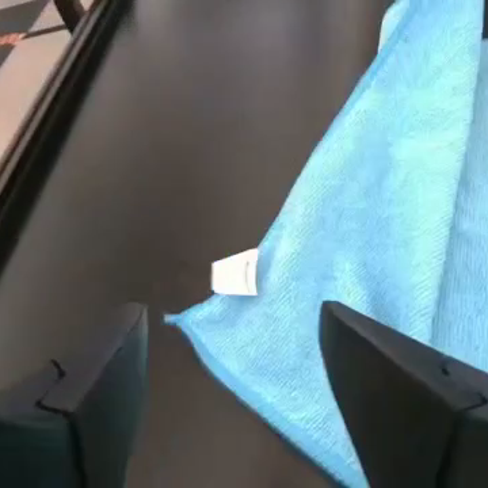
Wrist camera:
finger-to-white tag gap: 115 millimetres
